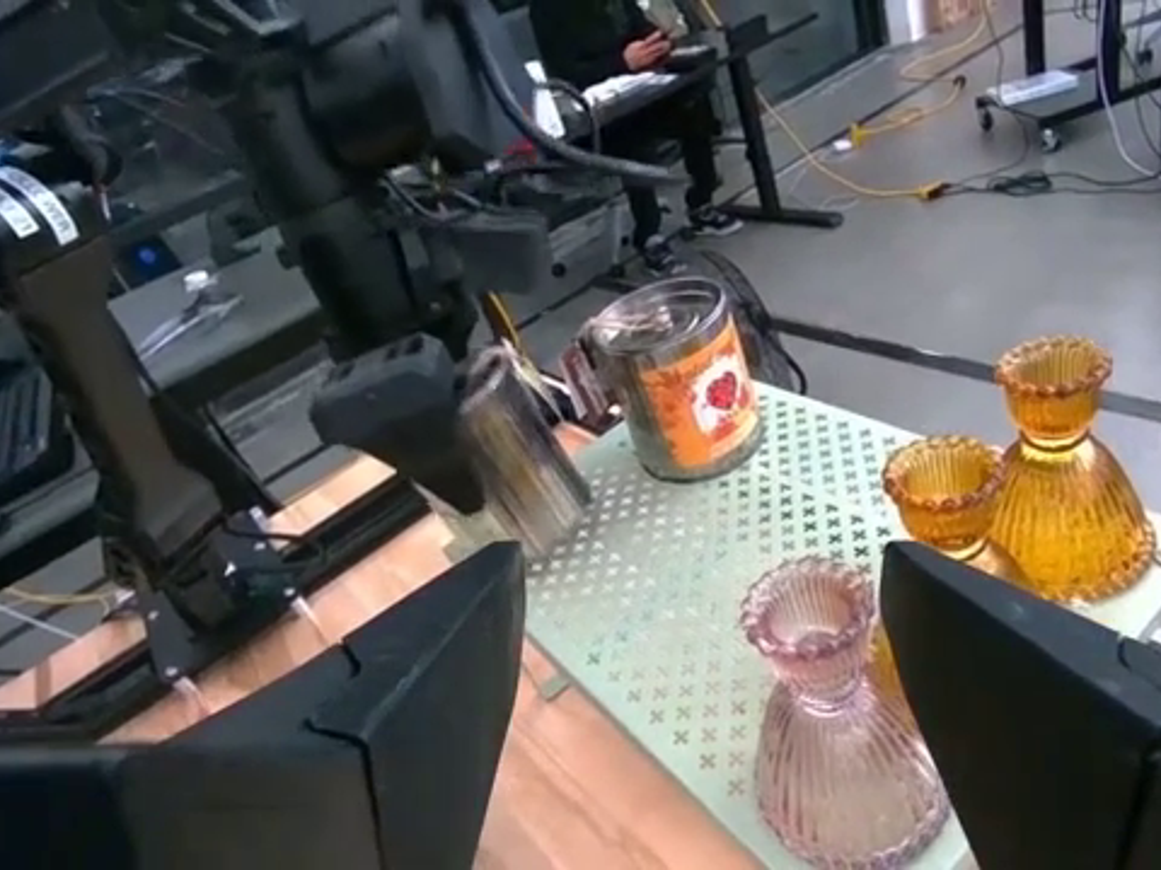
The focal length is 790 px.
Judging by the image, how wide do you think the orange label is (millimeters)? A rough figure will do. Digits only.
55
